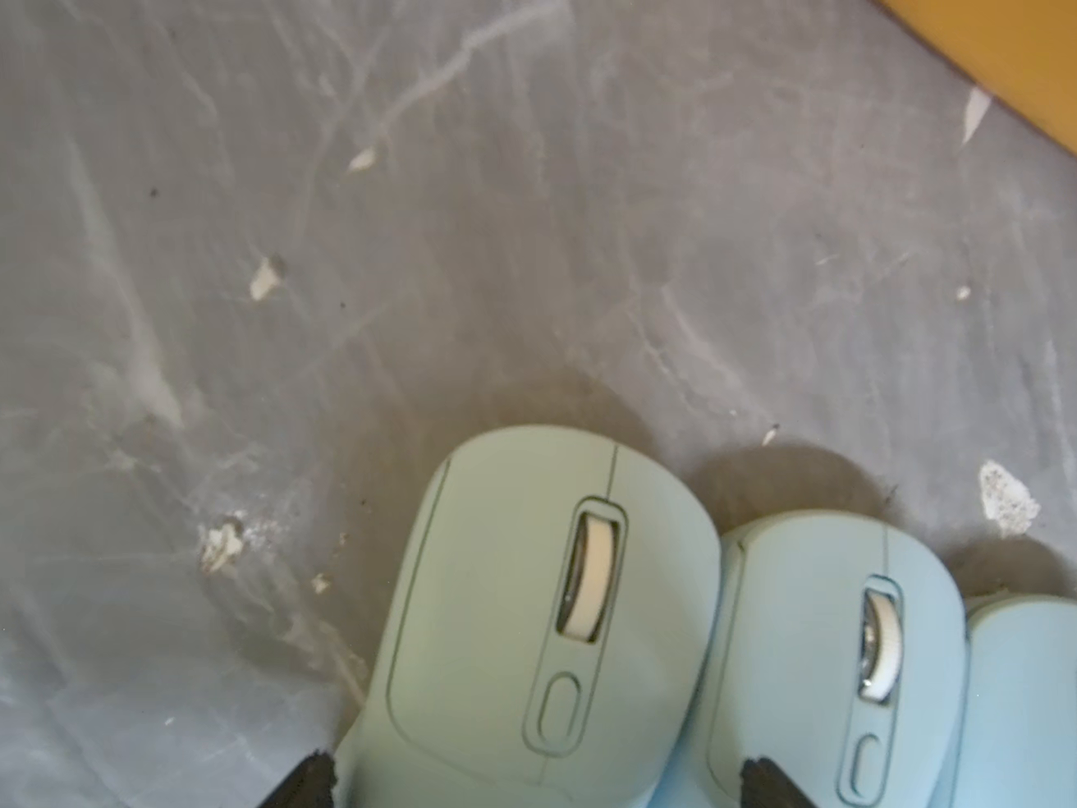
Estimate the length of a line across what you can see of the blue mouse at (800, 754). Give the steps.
Actual size ~ 4.8 cm
Edges: (691, 716), (928, 799)
Size in pixels = sqrt((928 - 691)**2 + (799 - 716)**2) = 251 px
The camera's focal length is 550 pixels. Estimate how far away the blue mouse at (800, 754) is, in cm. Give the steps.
Depth = focal length * actual size / size in pixels = 550 * 4.8 / 251 = 10.5 cm
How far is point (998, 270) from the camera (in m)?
0.12
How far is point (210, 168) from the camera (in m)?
0.09
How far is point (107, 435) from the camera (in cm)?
9.9
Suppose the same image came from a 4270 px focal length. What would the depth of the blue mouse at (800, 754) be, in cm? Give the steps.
Depth = focal length * actual size / size in pixels = 4270 * 4.8 / 251 = 81.7 cm
